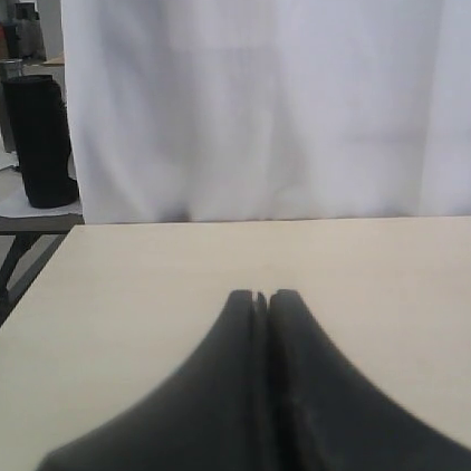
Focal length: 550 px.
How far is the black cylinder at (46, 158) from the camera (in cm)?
72.5
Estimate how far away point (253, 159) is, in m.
0.651
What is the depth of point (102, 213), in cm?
68.0
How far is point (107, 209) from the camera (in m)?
0.678
